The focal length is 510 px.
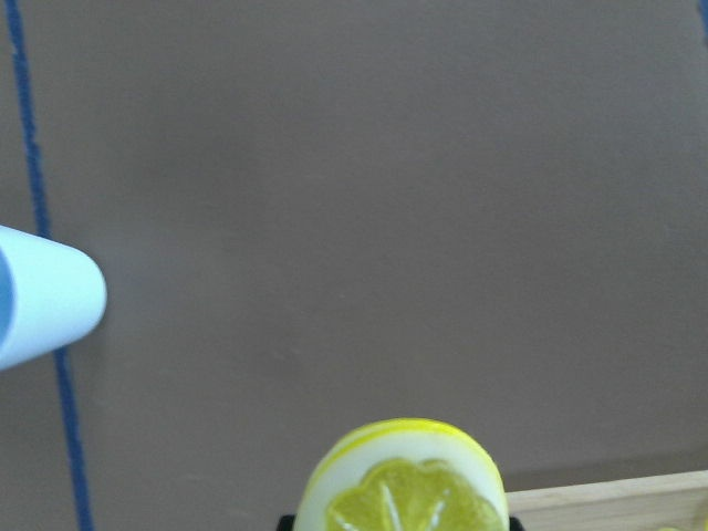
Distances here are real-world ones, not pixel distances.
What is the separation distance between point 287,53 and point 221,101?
0.049 m

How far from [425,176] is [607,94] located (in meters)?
0.110

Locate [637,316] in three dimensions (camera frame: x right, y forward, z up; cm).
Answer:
(15.4, 28.0, -2.9)

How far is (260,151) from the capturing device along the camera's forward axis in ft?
1.014

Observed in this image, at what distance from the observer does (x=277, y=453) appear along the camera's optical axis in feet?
0.988

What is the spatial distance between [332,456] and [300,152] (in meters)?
0.208

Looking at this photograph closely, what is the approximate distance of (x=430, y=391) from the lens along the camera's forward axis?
29.1 centimetres

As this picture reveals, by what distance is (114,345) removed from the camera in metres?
0.316

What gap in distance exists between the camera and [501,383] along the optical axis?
287 mm

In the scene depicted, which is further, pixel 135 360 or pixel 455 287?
pixel 135 360

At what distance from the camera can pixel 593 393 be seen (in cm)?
28.1

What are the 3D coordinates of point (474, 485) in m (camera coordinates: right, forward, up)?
(0.029, 0.125, -0.054)

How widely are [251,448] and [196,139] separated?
189 millimetres

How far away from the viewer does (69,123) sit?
1.065 feet

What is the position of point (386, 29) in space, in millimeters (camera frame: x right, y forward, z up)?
(18, 302, 139)

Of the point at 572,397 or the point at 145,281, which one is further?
the point at 145,281

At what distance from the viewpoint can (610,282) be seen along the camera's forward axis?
0.926 feet

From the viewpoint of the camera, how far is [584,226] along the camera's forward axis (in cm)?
28.5

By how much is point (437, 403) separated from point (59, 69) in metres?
0.315

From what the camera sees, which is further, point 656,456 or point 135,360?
point 135,360

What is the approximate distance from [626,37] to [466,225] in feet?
0.451
